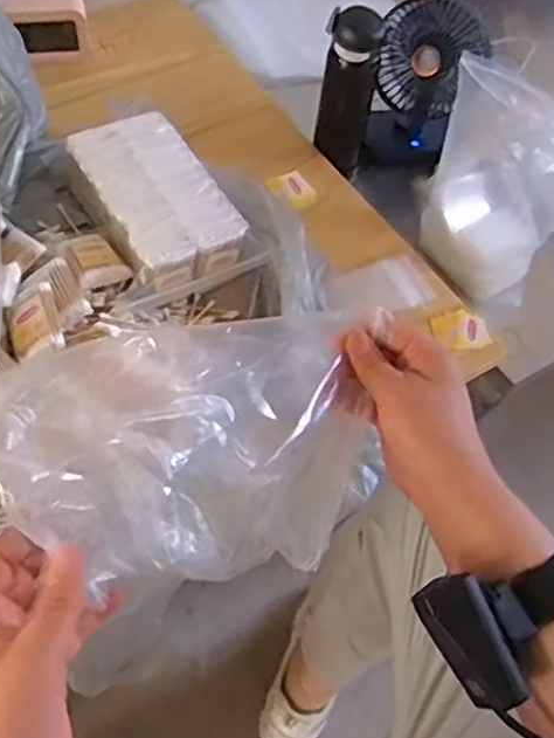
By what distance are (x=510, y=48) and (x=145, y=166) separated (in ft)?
3.105

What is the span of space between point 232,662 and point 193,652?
0.197ft

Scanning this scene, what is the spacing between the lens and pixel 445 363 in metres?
0.468

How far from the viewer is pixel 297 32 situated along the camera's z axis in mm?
1268

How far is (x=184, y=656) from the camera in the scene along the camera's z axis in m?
1.100

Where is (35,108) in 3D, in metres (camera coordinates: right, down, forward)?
(-0.281, -0.303, 0.847)

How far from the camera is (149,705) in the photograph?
106.5cm

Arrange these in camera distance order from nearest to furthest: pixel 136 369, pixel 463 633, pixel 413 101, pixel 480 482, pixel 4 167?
pixel 463 633
pixel 480 482
pixel 136 369
pixel 4 167
pixel 413 101

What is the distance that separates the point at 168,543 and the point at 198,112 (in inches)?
30.12

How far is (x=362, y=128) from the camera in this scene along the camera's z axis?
39.41 inches

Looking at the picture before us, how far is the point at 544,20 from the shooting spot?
1.588 m

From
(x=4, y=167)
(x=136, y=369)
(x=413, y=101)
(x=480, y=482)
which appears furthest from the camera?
(x=413, y=101)

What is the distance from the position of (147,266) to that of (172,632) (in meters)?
0.623

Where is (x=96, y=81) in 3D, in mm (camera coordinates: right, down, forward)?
(-248, -394, 999)

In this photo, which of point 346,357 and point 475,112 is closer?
point 346,357

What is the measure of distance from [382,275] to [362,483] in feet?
0.810

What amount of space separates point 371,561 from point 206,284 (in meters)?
0.339

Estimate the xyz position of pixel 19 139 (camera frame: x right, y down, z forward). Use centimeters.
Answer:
(-27.5, -24.4, 77.7)

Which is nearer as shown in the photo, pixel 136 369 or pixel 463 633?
pixel 463 633

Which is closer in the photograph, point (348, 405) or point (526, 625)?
point (526, 625)

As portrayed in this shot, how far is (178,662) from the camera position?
109.5 cm

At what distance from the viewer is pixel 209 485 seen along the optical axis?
0.436 m

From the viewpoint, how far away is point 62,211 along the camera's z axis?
825mm
